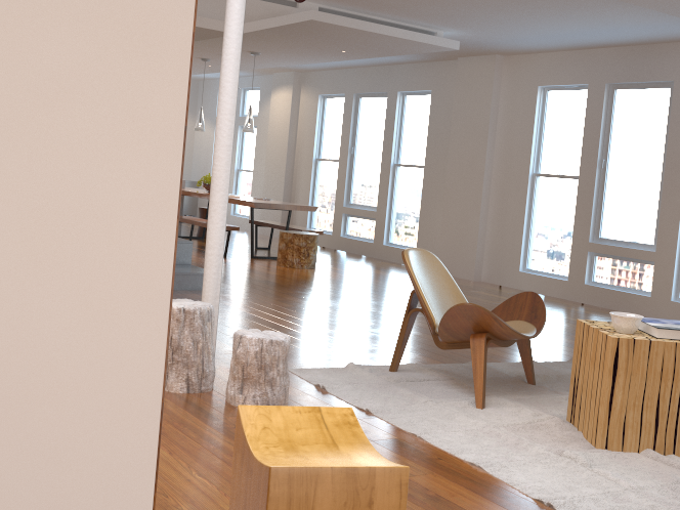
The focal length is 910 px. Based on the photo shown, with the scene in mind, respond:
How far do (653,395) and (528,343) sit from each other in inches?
49.0

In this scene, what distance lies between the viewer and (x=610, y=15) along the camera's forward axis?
25.4 ft

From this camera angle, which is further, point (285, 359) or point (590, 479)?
point (285, 359)

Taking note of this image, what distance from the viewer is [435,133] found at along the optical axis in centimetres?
1171

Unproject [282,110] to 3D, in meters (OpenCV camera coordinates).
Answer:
(-0.95, -2.37, 14.82)

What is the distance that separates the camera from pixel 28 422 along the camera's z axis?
132cm

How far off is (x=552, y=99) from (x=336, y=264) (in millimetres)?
3294

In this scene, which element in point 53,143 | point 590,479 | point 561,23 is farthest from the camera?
point 561,23

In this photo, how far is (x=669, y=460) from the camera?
12.8ft

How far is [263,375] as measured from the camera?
4242mm

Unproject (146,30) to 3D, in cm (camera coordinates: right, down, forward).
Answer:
(-29, -33, 134)

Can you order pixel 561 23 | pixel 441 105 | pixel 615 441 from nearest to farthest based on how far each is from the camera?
pixel 615 441 < pixel 561 23 < pixel 441 105

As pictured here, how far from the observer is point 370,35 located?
894 centimetres

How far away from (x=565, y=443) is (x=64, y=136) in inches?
131

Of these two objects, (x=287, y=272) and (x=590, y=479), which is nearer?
(x=590, y=479)

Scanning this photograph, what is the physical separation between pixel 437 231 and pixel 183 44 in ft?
34.0

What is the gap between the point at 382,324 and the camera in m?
7.04

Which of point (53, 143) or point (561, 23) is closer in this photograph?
point (53, 143)

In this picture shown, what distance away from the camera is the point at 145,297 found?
4.57ft

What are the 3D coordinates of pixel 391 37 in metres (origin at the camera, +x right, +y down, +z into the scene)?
(0.51, -2.16, 8.94)

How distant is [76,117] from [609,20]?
24.5 ft

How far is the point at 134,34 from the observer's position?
133 centimetres

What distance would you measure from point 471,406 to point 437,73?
25.4 ft
